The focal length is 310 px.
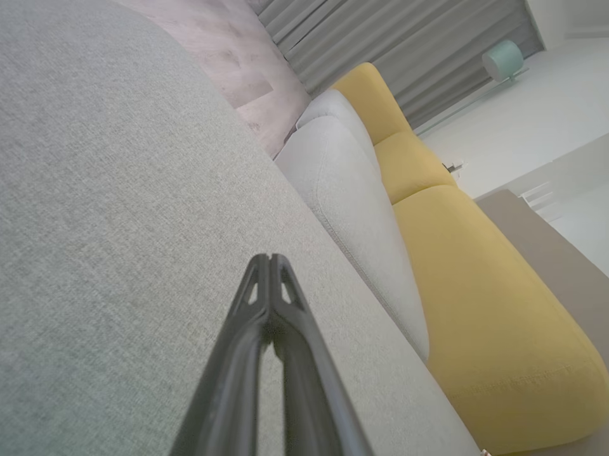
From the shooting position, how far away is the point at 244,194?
0.274m

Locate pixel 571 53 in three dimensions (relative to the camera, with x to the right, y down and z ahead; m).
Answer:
(2.181, -1.429, 2.708)

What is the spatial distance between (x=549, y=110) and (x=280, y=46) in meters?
2.438

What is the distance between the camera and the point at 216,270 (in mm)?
193

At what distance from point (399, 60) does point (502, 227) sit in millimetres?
2400

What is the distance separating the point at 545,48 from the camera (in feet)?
10.261

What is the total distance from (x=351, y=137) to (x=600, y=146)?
1.338m

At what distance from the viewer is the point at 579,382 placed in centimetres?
70.0

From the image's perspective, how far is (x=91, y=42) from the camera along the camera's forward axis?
0.695ft

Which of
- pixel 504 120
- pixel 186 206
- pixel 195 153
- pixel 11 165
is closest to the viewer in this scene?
pixel 11 165

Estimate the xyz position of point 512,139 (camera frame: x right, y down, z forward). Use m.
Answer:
(1.353, -0.579, 2.177)

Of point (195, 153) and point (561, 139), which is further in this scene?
point (561, 139)

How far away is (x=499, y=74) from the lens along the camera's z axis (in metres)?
2.816

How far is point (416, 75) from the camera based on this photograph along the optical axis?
3358 mm

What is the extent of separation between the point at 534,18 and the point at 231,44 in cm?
290.0

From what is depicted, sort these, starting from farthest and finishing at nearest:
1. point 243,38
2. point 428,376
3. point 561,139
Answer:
point 243,38 → point 561,139 → point 428,376

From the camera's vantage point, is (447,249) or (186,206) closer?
(186,206)

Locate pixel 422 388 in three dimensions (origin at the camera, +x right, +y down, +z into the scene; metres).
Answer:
(0.159, 0.219, 0.427)

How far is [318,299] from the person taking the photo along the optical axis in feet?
0.949

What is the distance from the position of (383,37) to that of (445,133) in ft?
3.850

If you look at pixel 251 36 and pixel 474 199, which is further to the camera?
pixel 251 36

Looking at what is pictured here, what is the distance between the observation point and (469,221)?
126.8 centimetres

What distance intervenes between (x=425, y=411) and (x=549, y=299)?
0.699m
